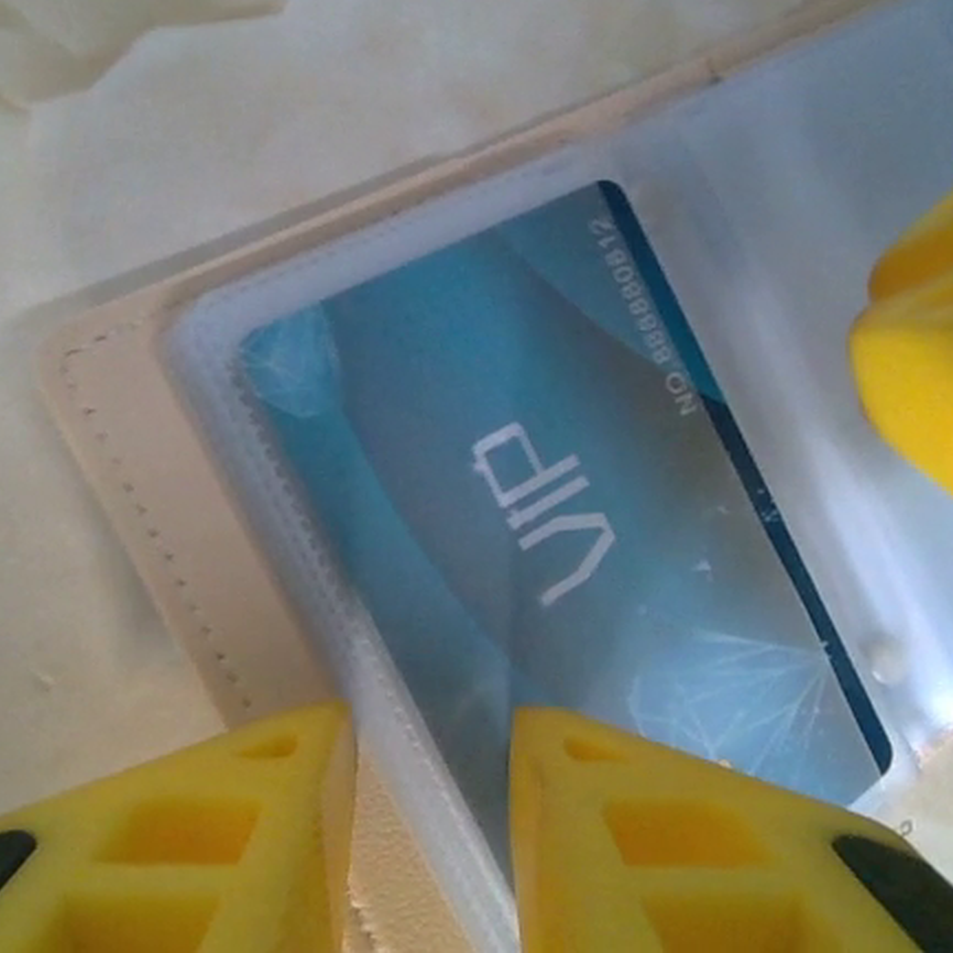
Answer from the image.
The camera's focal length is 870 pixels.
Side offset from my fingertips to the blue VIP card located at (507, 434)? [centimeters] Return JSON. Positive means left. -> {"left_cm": -0.9}
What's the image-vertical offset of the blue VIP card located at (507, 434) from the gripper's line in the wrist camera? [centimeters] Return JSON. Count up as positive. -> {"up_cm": 2.6}
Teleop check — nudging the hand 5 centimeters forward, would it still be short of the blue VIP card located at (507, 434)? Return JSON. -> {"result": false}
